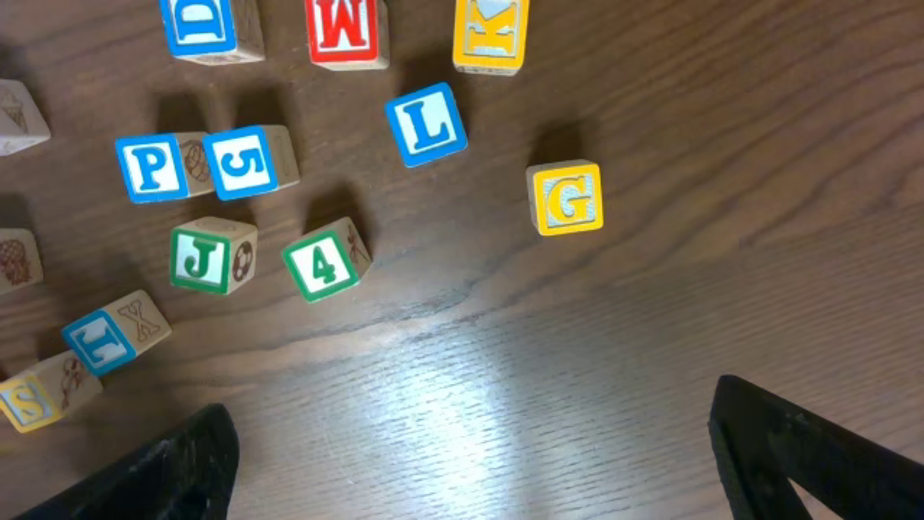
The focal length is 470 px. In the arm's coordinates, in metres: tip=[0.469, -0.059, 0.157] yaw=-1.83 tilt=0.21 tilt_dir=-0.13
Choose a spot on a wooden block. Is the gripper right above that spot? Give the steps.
Wooden block: at (117, 332)
Where the gripper would land: (467, 255)
Offset right in the picture: about -0.180 m
Offset up in the picture: about -0.037 m
Picture right, in the arm's axes = (cos(yaw), sin(yaw)) = (cos(-1.83), sin(-1.83)) = (-0.256, -0.967)
Picture up, in the arm's axes = (-sin(yaw), cos(yaw)) = (0.967, -0.256)
Move = offset right * picture right + offset up * picture up = -0.180 * (-0.256, -0.967) + (-0.037) * (0.967, -0.256) = (0.010, 0.184) m
Target = tip + move = (0.469, -0.059) + (0.010, 0.184) = (0.479, 0.125) m
Length of the move = sqrt(0.010^2 + 0.184^2) = 0.184 m
Lined up (within 0.02 m)? 0.184 >= 0.02, so no
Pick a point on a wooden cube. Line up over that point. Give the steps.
Wooden cube: at (212, 247)
Where the gripper would land: (467, 255)
Offset right in the picture: about -0.123 m
Offset up in the picture: about 0.009 m
Picture right, in the arm's axes = (cos(yaw), sin(yaw)) = (cos(-1.83), sin(-1.83)) = (-0.256, -0.967)
Picture up, in the arm's axes = (-sin(yaw), cos(yaw)) = (0.967, -0.256)
Move = offset right * picture right + offset up * picture up = -0.123 * (-0.256, -0.967) + 0.009 * (0.967, -0.256) = (0.040, 0.117) m
Target = tip + move = (0.469, -0.059) + (0.040, 0.117) = (0.509, 0.058) m
Length of the move = sqrt(0.040^2 + 0.117^2) = 0.124 m
Lined up already (within 0.02 m)? 0.124 >= 0.02, so no
